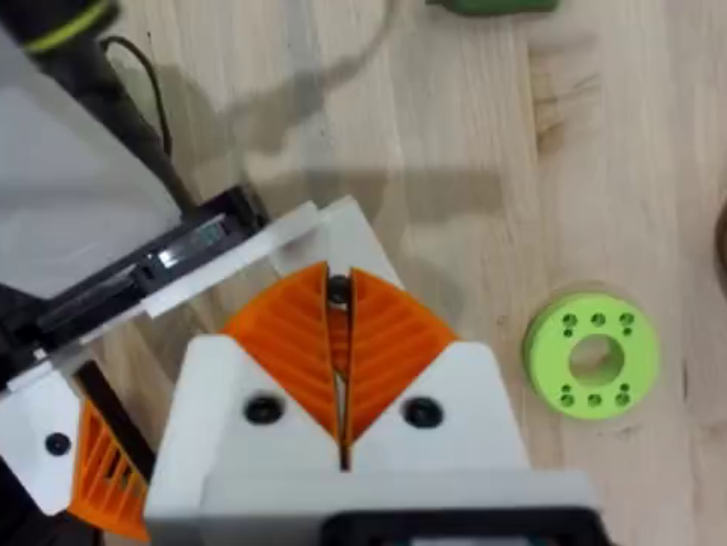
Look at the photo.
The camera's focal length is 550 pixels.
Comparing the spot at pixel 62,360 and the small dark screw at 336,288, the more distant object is the spot at pixel 62,360.
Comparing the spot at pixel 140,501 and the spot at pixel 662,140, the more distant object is the spot at pixel 662,140.
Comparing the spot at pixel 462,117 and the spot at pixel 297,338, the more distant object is the spot at pixel 462,117.
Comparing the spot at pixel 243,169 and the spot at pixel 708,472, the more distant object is the spot at pixel 708,472.
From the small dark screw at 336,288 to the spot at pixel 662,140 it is 0.32 m.
